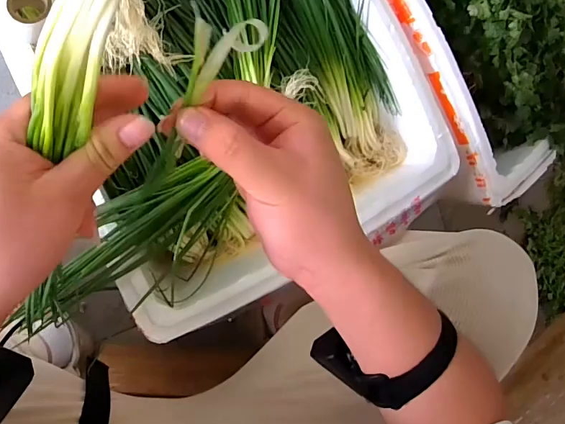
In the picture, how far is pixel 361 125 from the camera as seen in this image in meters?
0.610

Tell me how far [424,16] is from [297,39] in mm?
177

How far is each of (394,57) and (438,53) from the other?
67 millimetres

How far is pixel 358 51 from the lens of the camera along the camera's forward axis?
0.560 m

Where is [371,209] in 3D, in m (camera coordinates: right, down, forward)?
(0.107, -0.002, 0.520)

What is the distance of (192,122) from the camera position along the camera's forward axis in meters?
0.220

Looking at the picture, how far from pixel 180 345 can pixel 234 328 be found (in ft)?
0.343

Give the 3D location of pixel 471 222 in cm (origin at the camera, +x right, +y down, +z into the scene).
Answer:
(44.3, 2.8, 95.7)

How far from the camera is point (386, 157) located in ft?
2.010

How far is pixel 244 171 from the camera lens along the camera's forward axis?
222 millimetres

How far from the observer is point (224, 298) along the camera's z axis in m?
0.478

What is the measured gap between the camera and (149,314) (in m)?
0.455

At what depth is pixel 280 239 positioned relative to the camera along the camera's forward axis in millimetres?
239

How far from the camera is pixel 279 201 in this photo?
0.230 m

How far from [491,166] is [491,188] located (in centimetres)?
3.1

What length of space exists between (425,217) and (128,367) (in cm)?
66.4

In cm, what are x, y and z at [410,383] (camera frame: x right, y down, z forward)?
(9.5, 11.3, 28.0)
